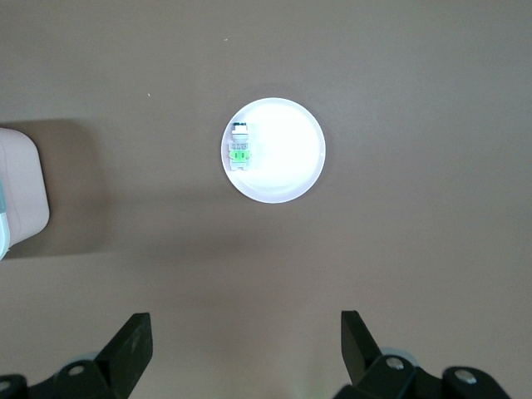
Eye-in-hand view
Determine the axial distance between the fingertips and the white plate at (287, 141).
roughly 43.0 cm
What would it take, sideways and vertically, for the arm to point at the white plate at (287, 141)?
right: 4.9 cm, up: 11.7 cm
